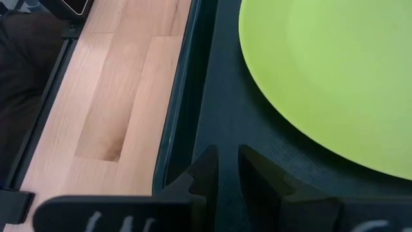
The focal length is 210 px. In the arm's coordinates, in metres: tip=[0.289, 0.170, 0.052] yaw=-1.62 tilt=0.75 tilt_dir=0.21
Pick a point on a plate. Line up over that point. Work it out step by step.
Plate: at (328, 76)
Going straight down, the gripper lands at: (235, 163)
Gap right in the picture ~ 0.071 m
Gap up in the picture ~ 0.060 m
Picture right, in the arm's axes = (cos(yaw), sin(yaw)) = (cos(-1.62), sin(-1.62)) = (-0.049, -0.999)
Picture up, in the arm's axes = (-sin(yaw), cos(yaw)) = (0.999, -0.049)
Move = gap right * picture right + gap up * picture up = 0.071 * (-0.049, -0.999) + 0.060 * (0.999, -0.049) = (0.056, -0.074) m
Goal = tip + move = (0.289, 0.170) + (0.056, -0.074) = (0.345, 0.096) m
Length of the move = sqrt(0.056**2 + (-0.074)**2) = 0.093 m
Already lined up (within 0.02 m)? 0.093 >= 0.02, so no
